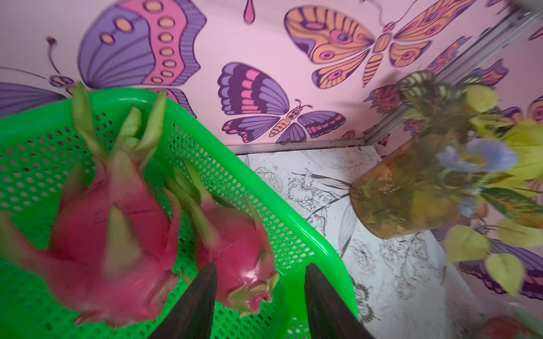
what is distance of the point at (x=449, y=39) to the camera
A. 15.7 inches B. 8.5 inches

A. 15.7 inches

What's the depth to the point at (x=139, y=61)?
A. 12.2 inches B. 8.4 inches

B. 8.4 inches

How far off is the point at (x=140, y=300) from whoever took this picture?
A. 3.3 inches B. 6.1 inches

B. 6.1 inches

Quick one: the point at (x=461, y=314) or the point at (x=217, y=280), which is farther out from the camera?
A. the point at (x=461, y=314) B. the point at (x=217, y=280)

A. the point at (x=461, y=314)

